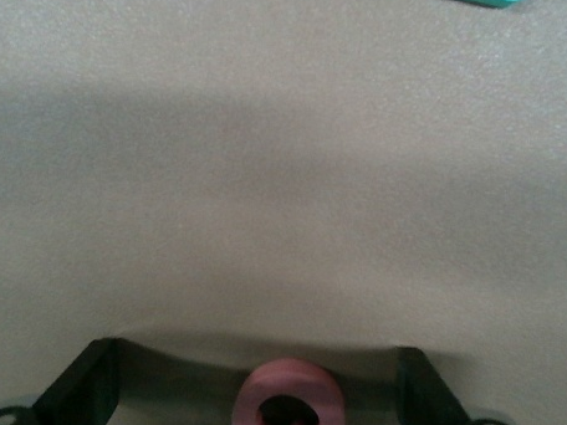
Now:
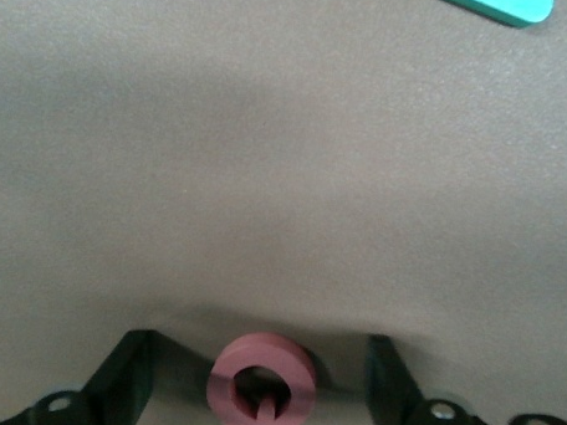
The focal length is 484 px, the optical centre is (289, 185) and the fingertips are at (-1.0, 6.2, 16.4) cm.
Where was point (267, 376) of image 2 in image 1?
[292, 404]
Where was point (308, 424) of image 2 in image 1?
out of view
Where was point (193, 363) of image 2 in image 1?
[215, 397]
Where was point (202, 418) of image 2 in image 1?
out of view
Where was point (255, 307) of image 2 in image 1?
[270, 332]
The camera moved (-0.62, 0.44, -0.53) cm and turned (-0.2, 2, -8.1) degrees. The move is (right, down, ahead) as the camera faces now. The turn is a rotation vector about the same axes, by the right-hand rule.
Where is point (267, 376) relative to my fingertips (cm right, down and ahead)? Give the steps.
In image 1: (292, 404)
Lens distortion: small
Corrected for the turn = (292, 404) rotated by (0.2, -2, 8.1) degrees = (244, 399)
Parallax in x = 244 − 267 = -23 px
Pixels from centre = 244 − 289 = -45 px
Depth = (focal length × move right − pixels from centre × move ahead) ÷ parallax = (484 × (-0.62) − (-45) × (-0.53)) ÷ (-23) = (-300.08 − 23.85) ÷ (-23) = -323.93 ÷ (-23) = 14.1 cm
Right of the camera = (x − centre x) × depth ÷ focal length = (267 − 289) × 14.1 ÷ 484 = -0.6 cm
Down from the camera = (y − centre y) × depth ÷ focal length = (376 − 185) × 14.1 ÷ 484 = 5.6 cm
Offset = (right, down, depth) − fingertips = (-0.6, 5.6, 14.1) − (-1.0, 6.2, 16.4) = (0.4, -0.6, -2.3) cm
Between the fingers? yes
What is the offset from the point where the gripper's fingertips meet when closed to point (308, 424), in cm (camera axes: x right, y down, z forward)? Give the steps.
In image 1: out of view, so can't triangulate
Depth ≈ 15.1 cm
Right of the camera = (x − centre x) × depth ÷ focal length = (308 − 289) × 15.1 ÷ 484 = 0.6 cm
Down from the camera = (y − centre y) × depth ÷ focal length = (424 − 185) × 15.1 ÷ 484 = 7.5 cm
Offset = (right, down, depth) − fingertips = (0.6, 7.5, 15.1) − (-1.0, 6.2, 16.4) = (1.6, 1.3, -1.3) cm
Between the fingers? maybe
